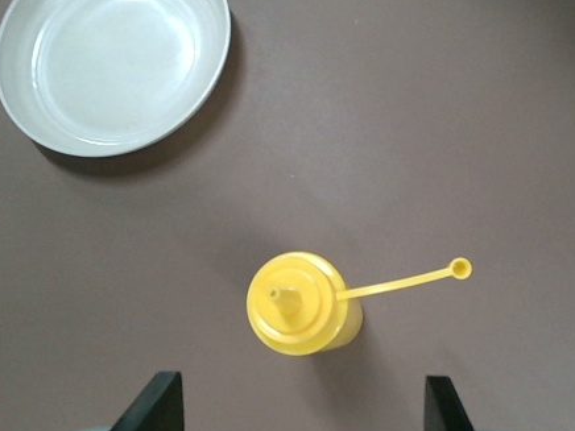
1. Which is nearer to us in this shot, the bottle at (297, 302) or the spot at (406, 389)?
the bottle at (297, 302)
2. Check which of the spot at (534, 322) and the spot at (20, 403) is farther from the camera.
the spot at (20, 403)
3. Check whether the distance from the camera to the spot at (317, 156) is below 9 inches. Return a boolean.
false
